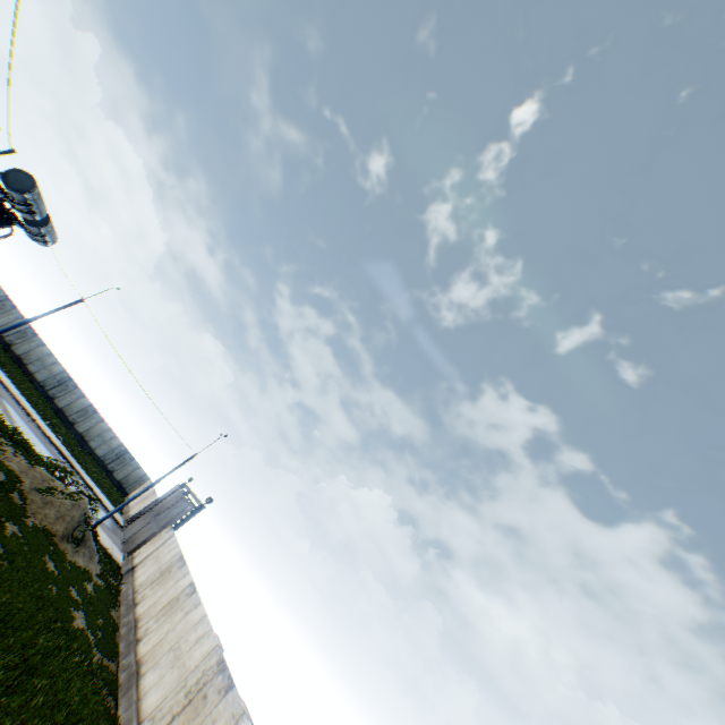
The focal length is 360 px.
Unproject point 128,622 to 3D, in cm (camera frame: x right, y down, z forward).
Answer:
(-1173, 1303, 1817)

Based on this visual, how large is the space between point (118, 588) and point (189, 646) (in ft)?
34.5

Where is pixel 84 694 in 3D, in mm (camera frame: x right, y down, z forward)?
(-8835, 10562, 11516)

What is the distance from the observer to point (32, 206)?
37.3ft

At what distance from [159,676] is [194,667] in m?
1.81

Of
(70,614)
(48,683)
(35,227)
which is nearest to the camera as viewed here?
(48,683)

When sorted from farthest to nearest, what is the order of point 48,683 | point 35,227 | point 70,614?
point 70,614
point 35,227
point 48,683

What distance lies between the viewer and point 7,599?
11539mm

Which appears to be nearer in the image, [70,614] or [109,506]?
[70,614]

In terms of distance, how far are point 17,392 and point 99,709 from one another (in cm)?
3086

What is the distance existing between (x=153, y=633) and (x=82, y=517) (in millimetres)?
8516

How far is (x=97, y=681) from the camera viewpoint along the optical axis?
12938 mm

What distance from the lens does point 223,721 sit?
1062 centimetres

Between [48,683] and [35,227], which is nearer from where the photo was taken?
[48,683]

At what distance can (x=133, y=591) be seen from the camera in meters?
21.0

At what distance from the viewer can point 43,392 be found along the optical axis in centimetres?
4216

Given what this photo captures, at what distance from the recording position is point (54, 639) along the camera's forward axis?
41.7 ft

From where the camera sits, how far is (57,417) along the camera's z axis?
131 ft

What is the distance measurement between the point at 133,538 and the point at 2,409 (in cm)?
1371

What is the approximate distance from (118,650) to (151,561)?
7.83 meters

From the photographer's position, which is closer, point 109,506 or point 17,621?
point 17,621

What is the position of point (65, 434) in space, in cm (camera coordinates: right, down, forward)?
(-3102, 750, 3781)

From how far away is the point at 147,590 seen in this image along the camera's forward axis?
796 inches
